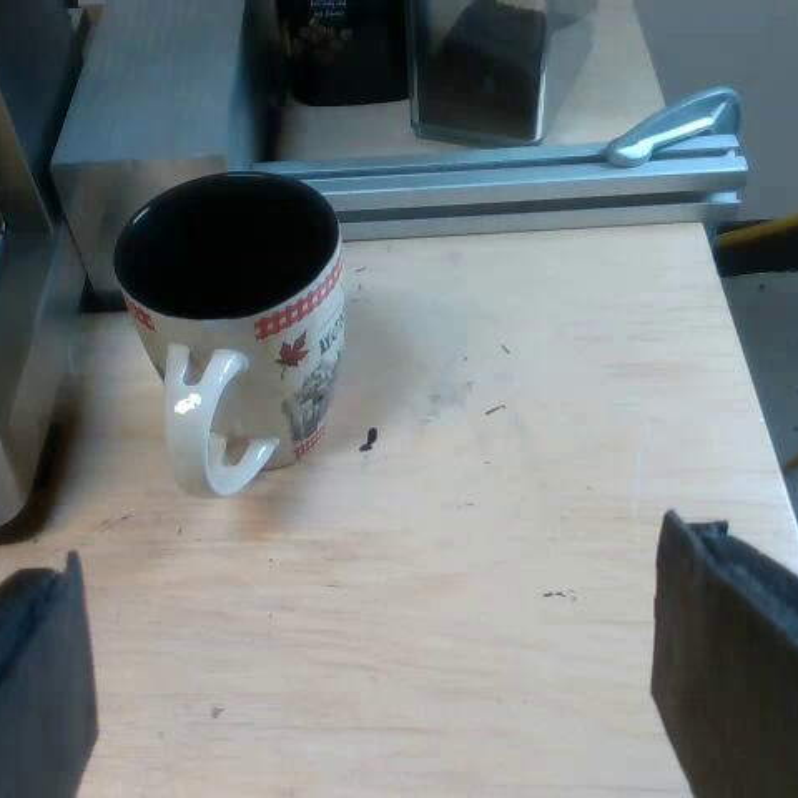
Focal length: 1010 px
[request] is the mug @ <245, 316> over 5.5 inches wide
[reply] No
